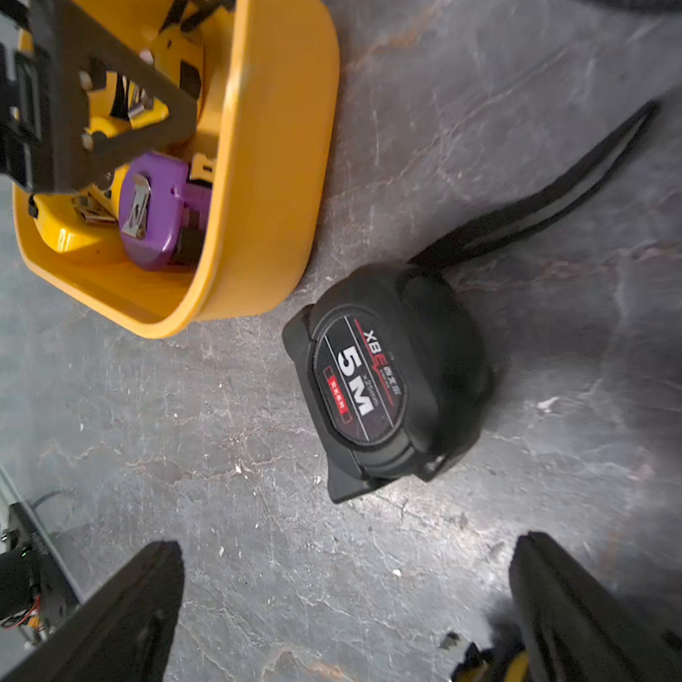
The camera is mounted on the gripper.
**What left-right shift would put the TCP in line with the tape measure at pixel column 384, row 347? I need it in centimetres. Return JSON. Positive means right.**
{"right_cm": 1.1}

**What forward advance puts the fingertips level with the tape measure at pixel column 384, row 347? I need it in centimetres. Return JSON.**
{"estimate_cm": 4.9}

